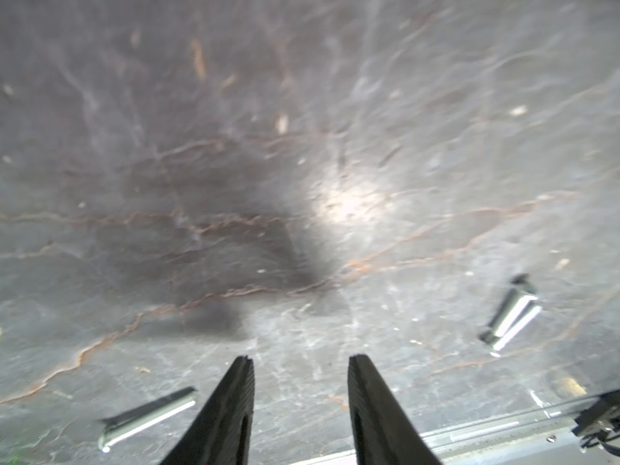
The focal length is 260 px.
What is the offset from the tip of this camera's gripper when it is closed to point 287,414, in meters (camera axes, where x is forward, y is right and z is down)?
(0.043, -0.007, 0.043)

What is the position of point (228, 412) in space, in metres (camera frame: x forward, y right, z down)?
(0.069, -0.022, 0.045)

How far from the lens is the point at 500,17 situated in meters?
0.062

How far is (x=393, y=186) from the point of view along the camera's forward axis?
0.080 meters

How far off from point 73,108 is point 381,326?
12.2cm

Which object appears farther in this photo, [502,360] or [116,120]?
[502,360]

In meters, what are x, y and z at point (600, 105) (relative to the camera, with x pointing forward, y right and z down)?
(0.083, 0.088, -0.036)

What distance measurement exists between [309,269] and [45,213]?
0.236 ft

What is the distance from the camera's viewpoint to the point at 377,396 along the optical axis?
2.98 inches

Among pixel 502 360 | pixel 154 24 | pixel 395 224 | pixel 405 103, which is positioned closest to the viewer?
pixel 154 24

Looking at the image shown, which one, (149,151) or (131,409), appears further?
(131,409)

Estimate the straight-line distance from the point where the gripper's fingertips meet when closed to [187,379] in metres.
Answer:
0.047

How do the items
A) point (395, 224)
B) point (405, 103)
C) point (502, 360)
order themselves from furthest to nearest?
point (502, 360) → point (395, 224) → point (405, 103)

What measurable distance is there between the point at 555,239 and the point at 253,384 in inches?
5.29

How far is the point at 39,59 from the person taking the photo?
4.5 centimetres

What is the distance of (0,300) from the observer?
67 mm

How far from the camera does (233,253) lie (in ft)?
0.256

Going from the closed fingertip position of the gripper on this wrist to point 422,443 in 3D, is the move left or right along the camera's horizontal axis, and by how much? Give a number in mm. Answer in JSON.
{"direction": "right", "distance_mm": 31}

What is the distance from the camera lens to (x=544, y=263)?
0.399 ft

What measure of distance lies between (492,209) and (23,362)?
0.166 metres

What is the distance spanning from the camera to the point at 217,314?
0.090 meters

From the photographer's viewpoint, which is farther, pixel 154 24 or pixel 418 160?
pixel 418 160

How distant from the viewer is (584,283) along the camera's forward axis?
0.140 m

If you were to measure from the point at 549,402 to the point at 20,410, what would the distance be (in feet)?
1.172

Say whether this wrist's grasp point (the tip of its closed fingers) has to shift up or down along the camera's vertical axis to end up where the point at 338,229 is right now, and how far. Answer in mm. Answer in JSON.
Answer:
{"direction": "up", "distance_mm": 49}

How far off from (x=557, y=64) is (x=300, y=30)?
71 millimetres

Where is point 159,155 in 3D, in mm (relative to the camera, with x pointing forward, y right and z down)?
(59, -36, -17)
